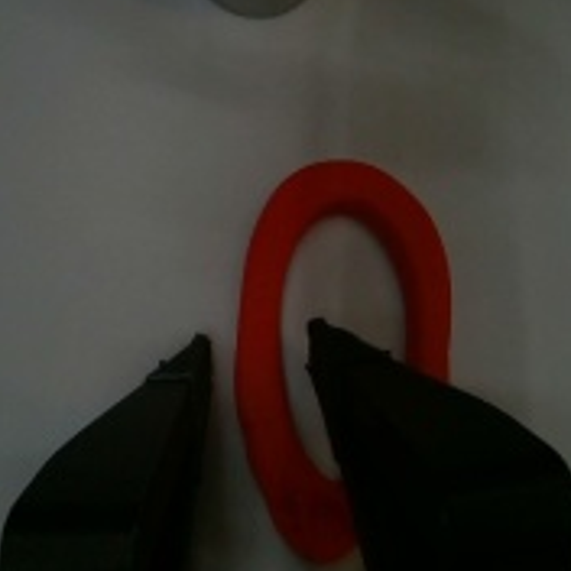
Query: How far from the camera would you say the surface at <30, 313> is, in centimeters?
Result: The surface at <30, 313> sits about 12.9cm away.
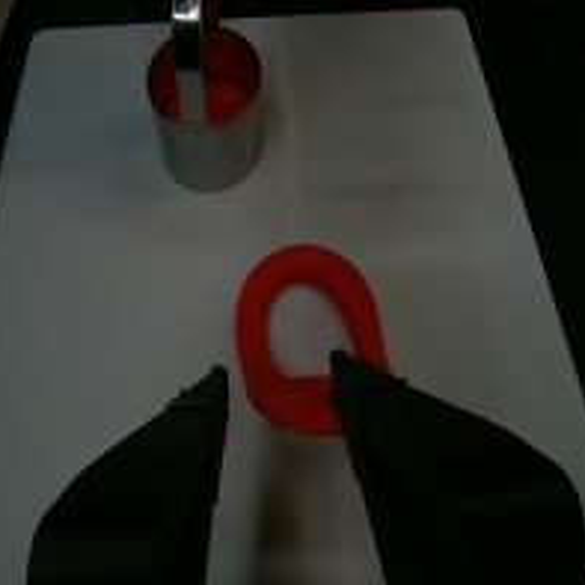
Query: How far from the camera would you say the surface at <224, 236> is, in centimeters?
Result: The surface at <224, 236> sits about 20.9cm away.
